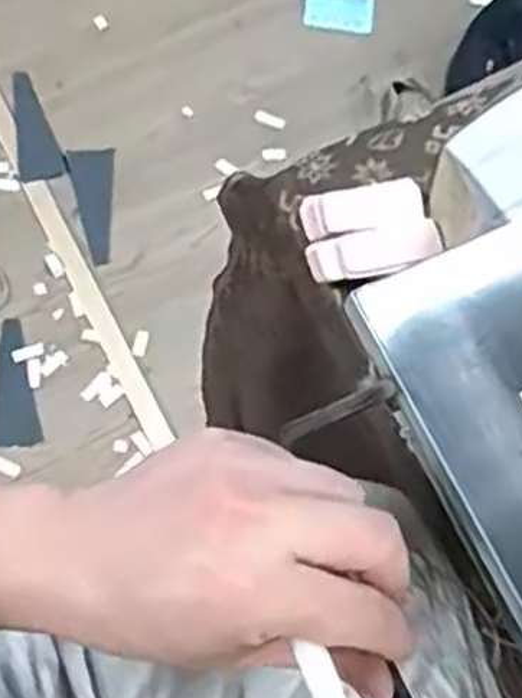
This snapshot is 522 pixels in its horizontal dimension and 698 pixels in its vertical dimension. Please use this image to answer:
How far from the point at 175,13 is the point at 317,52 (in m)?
0.228

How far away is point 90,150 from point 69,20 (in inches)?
8.66

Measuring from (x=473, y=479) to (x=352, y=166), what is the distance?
0.677 feet

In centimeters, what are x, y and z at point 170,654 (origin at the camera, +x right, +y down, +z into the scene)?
(-3.2, 10.9, 31.5)

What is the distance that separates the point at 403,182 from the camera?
1.632 ft

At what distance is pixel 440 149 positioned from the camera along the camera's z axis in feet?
1.697

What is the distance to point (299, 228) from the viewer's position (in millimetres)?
499

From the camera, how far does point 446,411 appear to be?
0.381 meters

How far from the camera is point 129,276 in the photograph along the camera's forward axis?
1324mm

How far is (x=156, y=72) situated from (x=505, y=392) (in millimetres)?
1185

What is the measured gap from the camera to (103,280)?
51.64 inches

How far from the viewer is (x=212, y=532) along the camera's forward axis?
300 millimetres

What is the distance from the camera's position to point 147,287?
133.9 cm

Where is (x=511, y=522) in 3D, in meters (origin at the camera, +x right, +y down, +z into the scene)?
(0.102, 0.071, 0.374)

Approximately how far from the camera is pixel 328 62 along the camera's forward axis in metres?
1.450

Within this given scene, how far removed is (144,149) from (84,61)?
17.3 cm

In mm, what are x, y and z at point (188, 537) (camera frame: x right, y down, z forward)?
(-25, 64, 303)
